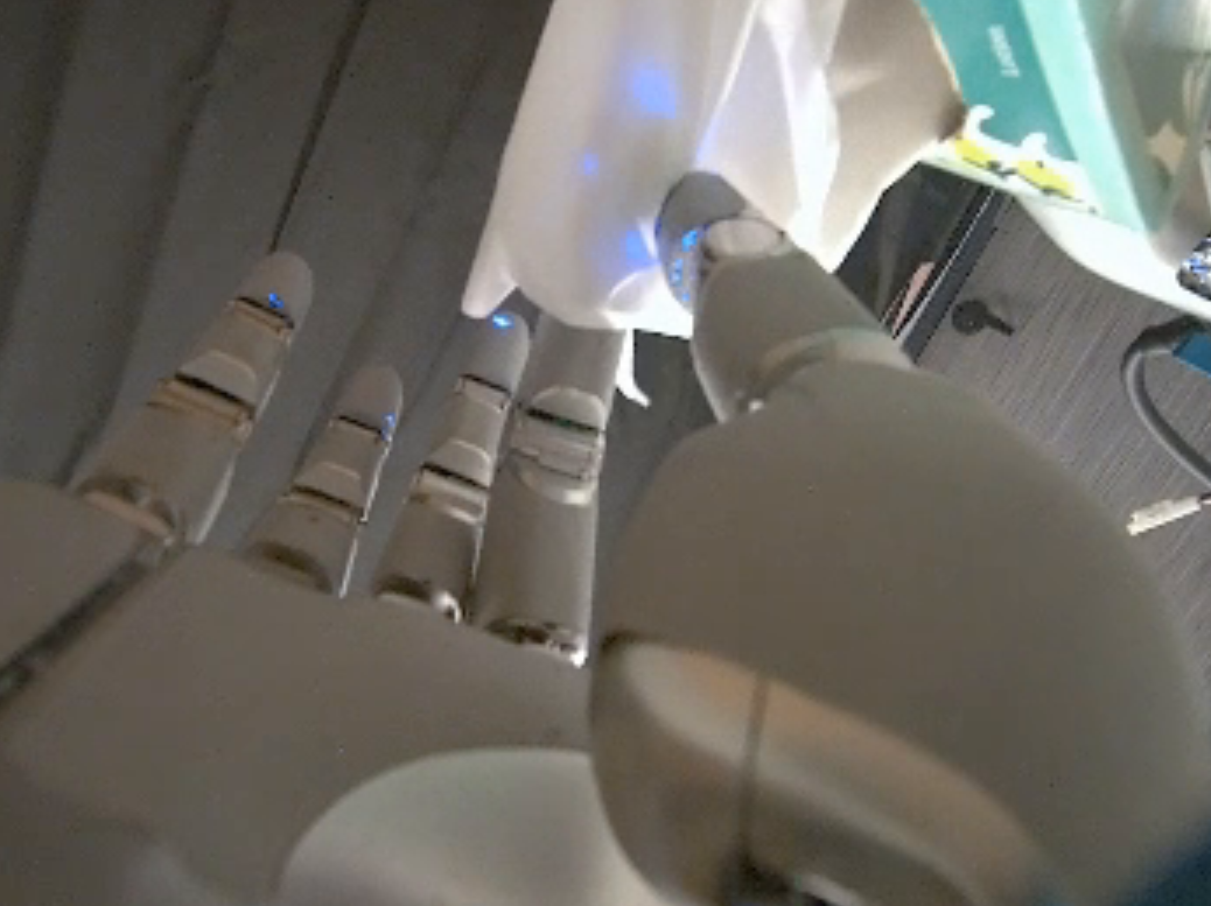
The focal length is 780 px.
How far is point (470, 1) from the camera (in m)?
0.645
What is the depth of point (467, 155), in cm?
70.1
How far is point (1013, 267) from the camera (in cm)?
180.7
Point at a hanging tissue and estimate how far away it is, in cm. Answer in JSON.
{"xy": [708, 40], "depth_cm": 11.5}
